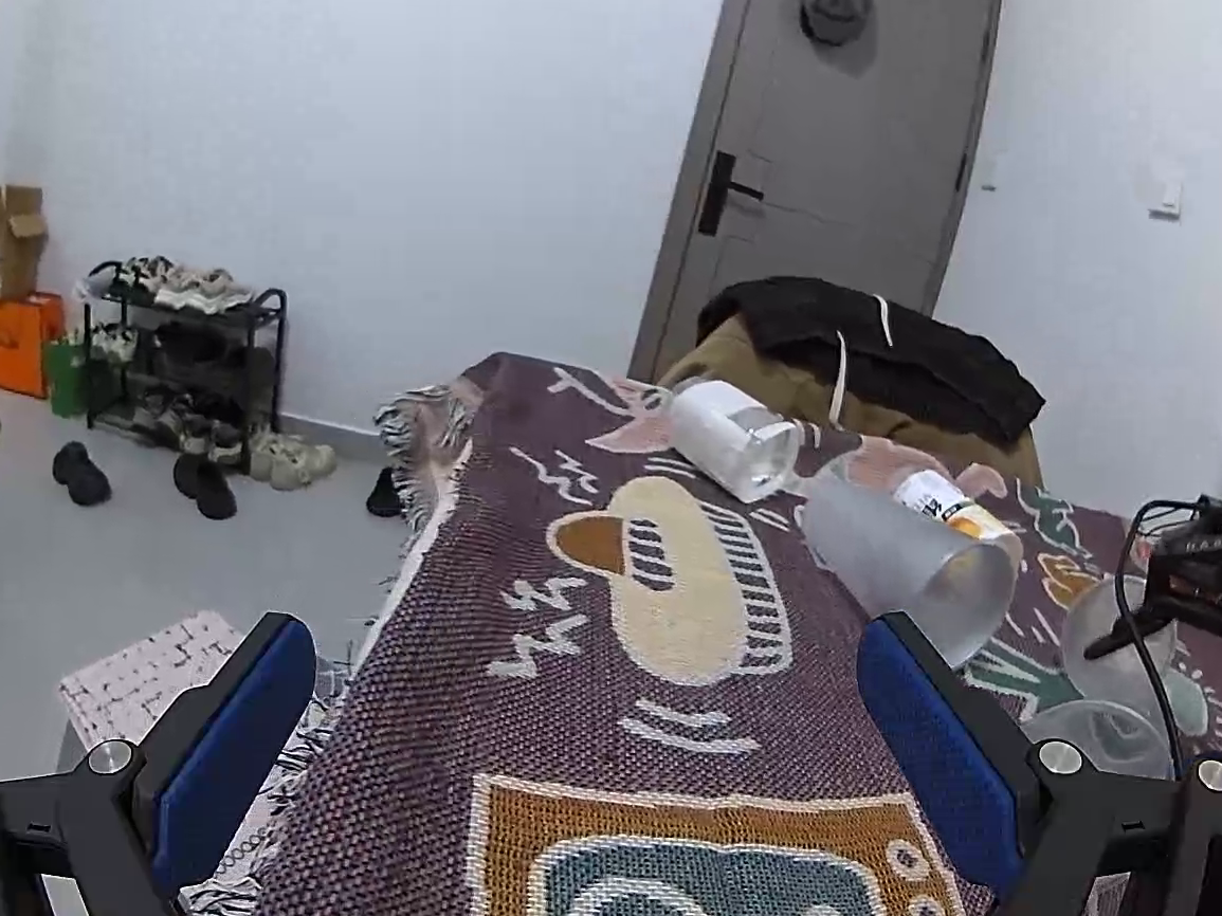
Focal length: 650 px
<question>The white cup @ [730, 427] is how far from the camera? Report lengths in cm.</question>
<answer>about 48.0 cm</answer>
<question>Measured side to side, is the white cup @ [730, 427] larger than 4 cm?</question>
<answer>yes</answer>
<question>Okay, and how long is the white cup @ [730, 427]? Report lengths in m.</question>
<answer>about 0.112 m</answer>
